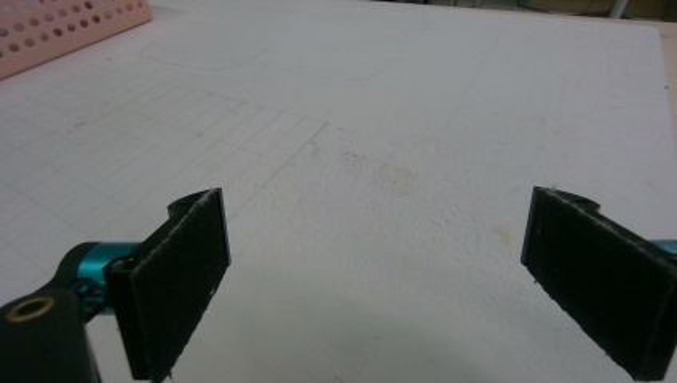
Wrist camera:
> What's the distance between point [580, 29] and the white gridded mat @ [384, 150]? I need it in centimetres. Reply in plain English.
Roughly 26.1 centimeters.
> How far would I have to move to get from point [658, 248] to point [146, 71] in a straight line? I need it in centimetres. Reply in plain English.
I'd say 39.0 centimeters.
> Give me the depth of the white gridded mat @ [384, 150]. I need it in centimetres. Reply in plain English.
It's roughly 21.4 centimeters from the lens.
> How far is point [580, 29] from where the picture was taken? I need it in centimetres. Reply in plain English.
Estimated at 32.4 centimeters.
> Please verify whether the lens is less than 10 centimeters from point [596, 157]. (Y/N)
N
